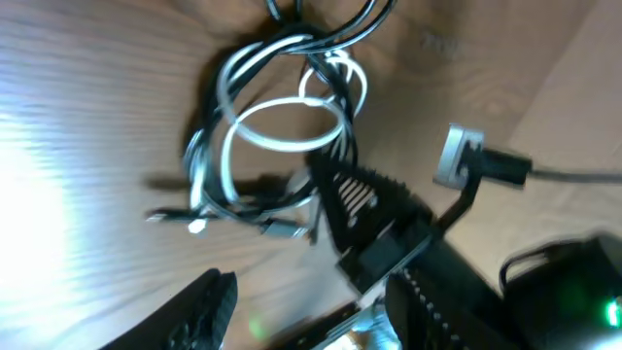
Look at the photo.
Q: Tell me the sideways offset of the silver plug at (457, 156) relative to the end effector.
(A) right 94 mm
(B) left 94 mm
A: (A) right 94 mm
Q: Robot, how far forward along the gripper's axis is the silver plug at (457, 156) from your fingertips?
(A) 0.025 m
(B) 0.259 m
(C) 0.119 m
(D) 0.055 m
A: (C) 0.119 m
